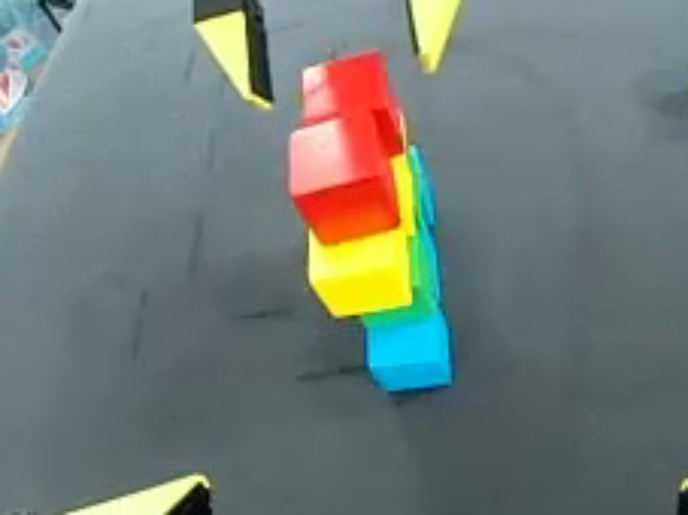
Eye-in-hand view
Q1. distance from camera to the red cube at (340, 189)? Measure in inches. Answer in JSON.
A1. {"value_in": 7.9}

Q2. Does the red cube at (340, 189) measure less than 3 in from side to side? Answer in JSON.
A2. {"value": true}

